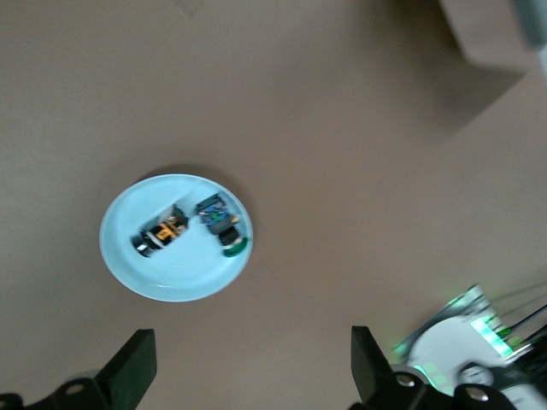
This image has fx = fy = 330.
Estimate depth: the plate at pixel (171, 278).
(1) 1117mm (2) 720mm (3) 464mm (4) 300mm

(3)

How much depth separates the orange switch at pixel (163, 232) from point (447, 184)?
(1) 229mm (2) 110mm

(2)

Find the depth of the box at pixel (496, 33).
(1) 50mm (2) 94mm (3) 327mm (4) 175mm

(3)

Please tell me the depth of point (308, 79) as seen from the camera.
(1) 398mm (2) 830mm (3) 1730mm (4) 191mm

(1)

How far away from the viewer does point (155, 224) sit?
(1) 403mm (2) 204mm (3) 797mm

(1)

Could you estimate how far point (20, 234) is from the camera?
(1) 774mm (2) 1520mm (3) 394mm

(3)

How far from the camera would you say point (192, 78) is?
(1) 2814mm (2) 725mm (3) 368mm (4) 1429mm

(3)

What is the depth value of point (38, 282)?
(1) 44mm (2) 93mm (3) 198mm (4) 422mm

(4)

